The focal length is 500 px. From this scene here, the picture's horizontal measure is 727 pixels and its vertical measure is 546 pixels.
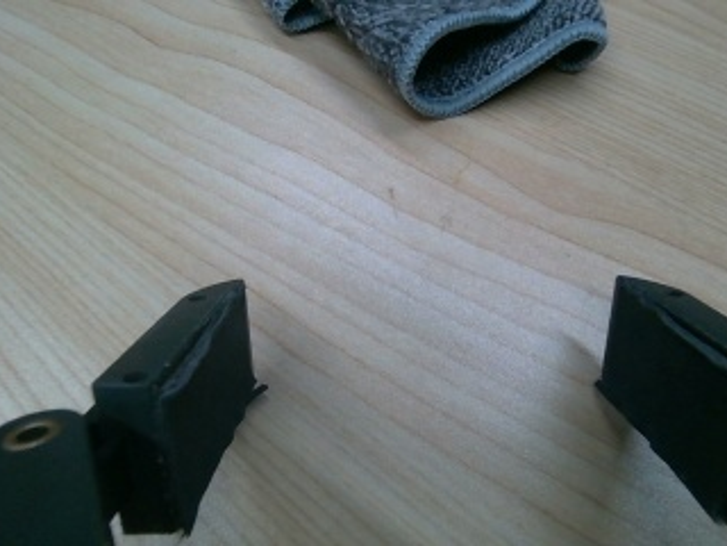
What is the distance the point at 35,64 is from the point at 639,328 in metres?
0.183

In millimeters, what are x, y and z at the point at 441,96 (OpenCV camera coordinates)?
(23, -51, 142)

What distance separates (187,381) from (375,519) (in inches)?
1.89

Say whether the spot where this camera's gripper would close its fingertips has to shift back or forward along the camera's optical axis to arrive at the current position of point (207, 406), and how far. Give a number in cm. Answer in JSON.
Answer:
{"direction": "back", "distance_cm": 4.0}

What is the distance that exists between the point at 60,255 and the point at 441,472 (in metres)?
0.103

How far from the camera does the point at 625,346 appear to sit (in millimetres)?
80

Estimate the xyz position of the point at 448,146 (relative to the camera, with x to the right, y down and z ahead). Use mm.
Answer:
(24, -35, 135)

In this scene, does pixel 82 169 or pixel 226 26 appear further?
pixel 226 26

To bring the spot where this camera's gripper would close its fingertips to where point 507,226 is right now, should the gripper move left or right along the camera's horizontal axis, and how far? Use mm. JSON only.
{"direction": "right", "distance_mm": 22}

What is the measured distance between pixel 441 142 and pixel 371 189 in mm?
25

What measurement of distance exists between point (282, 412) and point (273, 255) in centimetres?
3.8

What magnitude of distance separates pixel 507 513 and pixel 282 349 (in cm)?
5.6

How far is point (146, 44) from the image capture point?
0.529 feet

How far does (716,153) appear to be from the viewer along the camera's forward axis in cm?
12.9

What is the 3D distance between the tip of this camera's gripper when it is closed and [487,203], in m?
0.033

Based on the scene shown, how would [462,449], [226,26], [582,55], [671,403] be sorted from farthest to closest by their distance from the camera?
[226,26] > [582,55] > [462,449] > [671,403]

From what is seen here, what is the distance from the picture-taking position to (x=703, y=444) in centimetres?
6.3

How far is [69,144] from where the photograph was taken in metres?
0.142

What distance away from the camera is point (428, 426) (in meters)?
0.099

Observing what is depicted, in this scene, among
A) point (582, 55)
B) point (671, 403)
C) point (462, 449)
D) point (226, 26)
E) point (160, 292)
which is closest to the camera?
point (671, 403)

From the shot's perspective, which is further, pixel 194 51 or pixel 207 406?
pixel 194 51

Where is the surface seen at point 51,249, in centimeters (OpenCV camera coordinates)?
(-7.7, -0.6, 12.5)

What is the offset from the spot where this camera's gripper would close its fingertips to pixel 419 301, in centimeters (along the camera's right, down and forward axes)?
(-0.2, 0.0, 0.1)

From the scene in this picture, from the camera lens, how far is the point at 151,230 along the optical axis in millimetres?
127

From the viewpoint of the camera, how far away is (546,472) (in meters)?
0.093

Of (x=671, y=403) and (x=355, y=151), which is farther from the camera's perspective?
(x=355, y=151)

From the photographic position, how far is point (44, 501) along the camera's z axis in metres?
0.048
